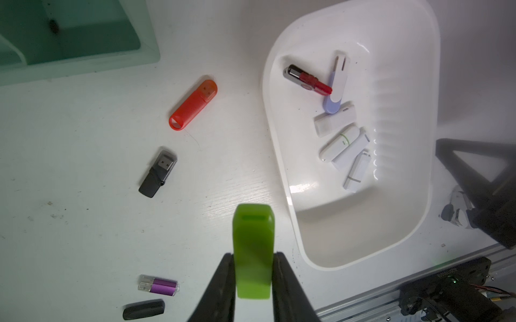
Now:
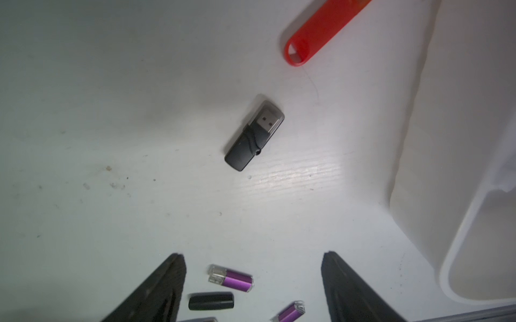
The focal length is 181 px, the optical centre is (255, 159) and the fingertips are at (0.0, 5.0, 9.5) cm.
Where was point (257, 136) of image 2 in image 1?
[159, 173]
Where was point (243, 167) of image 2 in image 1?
[153, 194]
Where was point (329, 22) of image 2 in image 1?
[192, 107]
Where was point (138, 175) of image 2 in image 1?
[73, 206]
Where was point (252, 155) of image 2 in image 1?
[158, 186]
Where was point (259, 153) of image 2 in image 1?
[163, 184]
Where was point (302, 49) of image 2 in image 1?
[179, 121]
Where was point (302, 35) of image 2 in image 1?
[178, 113]
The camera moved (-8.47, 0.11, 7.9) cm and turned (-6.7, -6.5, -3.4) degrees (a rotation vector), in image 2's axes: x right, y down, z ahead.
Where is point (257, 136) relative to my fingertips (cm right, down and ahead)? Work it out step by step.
Same point in image 1: (159, 173)
Lens distortion: small
With the camera's turn undone = (159, 173) rotated by (6.7, 6.5, 3.4) degrees = (184, 147)
Disparity in x = 184 − 257 = -73 px
Pixels from centre = 184 − 255 = -71 px
Depth = (focal length × move right − pixels from centre × move ahead) / disparity = (181 × (-8.47) − (-71) × 7.9) / (-73) = (-1533.07 − (-560.9)) / (-73) = -972.17 / (-73) = 13.3 cm
Right of the camera = (x − centre x) × depth / focal length = (257 − 255) × 13.3 / 181 = 0.1 cm
Down from the camera = (y − centre y) × depth / focal length = (136 − 159) × 13.3 / 181 = -1.7 cm
From the fingertips = (right, down, depth) − fingertips = (0.1, -1.7, 13.3) − (0.0, 5.0, 9.5) = (0.1, -6.7, 3.8) cm
Between the fingers? no
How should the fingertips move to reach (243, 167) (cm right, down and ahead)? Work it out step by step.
Same point in image 1: (153, 194)
Lens distortion: small
With the camera's turn undone = (153, 194) rotated by (6.7, 6.5, 3.4) degrees = (179, 166)
Disparity in x = 179 − 243 = -64 px
Pixels from centre = 179 − 255 = -76 px
Depth = (focal length × move right − pixels from centre × move ahead) / disparity = (181 × (-8.47) − (-76) × 7.9) / (-64) = (-1533.07 − (-600.4)) / (-64) = -932.67 / (-64) = 14.6 cm
Right of the camera = (x − centre x) × depth / focal length = (243 − 255) × 14.6 / 181 = -1.0 cm
Down from the camera = (y − centre y) × depth / focal length = (167 − 159) × 14.6 / 181 = 0.6 cm
From the fingertips = (right, down, depth) − fingertips = (-1.0, 0.6, 14.6) − (0.0, 5.0, 9.5) = (-1.0, -4.4, 5.1) cm
Between the fingers? no
